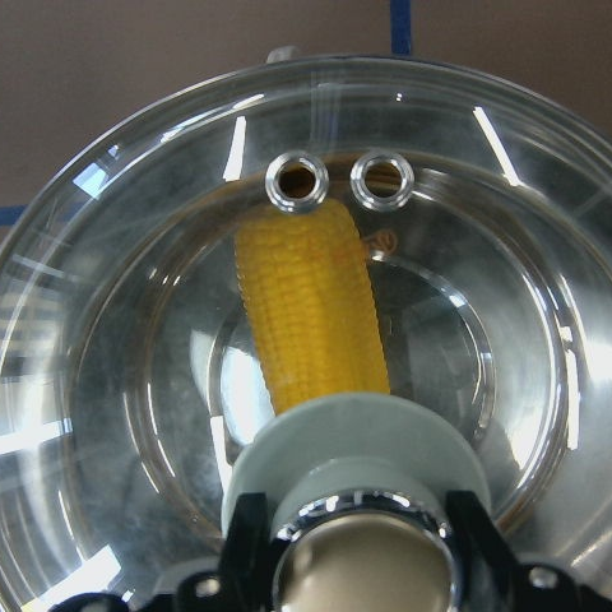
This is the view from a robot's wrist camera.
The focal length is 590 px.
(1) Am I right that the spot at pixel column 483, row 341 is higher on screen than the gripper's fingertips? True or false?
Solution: True
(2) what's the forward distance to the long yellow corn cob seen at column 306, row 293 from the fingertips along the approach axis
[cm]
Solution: 6.6 centimetres
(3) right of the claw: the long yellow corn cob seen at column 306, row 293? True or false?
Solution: False
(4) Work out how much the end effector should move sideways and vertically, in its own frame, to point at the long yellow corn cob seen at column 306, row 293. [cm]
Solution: 1.4 centimetres left, 5.8 centimetres up
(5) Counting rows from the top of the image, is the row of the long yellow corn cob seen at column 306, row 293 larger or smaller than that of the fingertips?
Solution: Smaller
